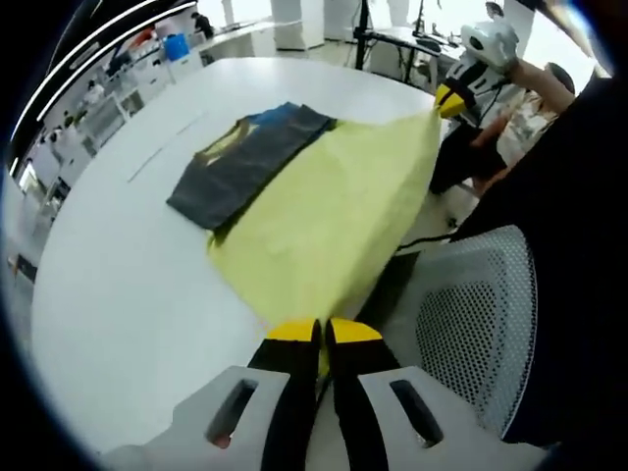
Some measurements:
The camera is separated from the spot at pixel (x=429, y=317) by 17.2 cm.
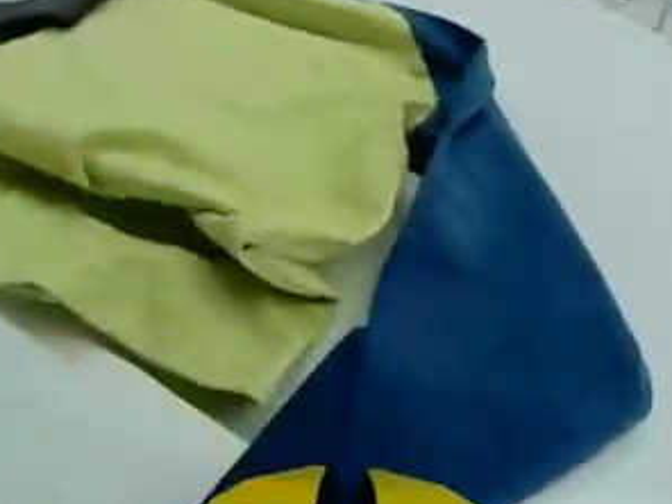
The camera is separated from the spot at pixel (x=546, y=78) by 34.9 cm.
